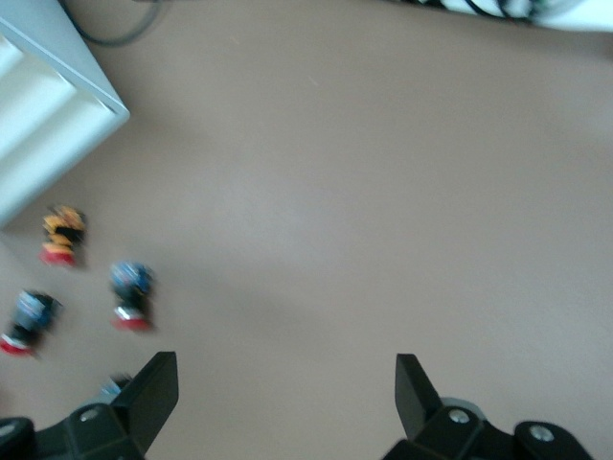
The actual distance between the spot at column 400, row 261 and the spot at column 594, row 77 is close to 28 cm.
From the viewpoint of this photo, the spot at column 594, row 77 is 39 cm away.
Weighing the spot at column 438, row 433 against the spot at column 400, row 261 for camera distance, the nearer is the spot at column 438, row 433.
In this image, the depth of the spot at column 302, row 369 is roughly 41 cm.
